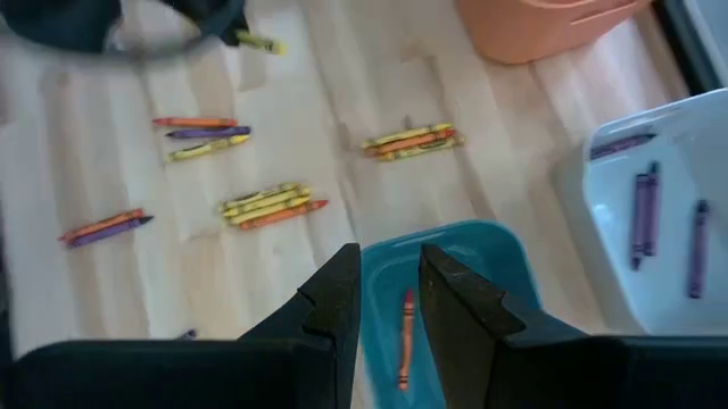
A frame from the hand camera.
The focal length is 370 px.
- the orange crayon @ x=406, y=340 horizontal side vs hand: right
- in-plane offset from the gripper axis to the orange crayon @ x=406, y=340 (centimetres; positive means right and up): (3.1, -18.4)
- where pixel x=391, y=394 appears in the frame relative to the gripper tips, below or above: below
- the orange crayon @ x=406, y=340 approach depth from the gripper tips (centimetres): 17.8
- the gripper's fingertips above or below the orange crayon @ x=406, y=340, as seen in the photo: above
